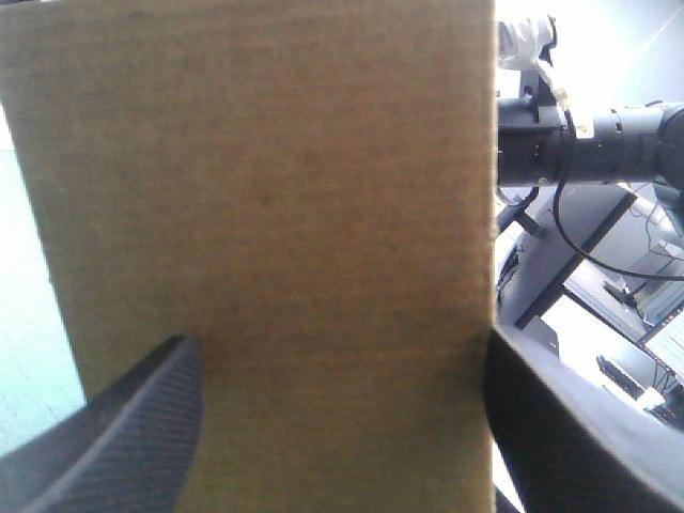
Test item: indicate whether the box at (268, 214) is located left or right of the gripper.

left

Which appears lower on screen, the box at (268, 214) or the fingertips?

the fingertips

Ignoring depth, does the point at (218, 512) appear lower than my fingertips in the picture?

yes

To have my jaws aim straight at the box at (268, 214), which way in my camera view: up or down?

up

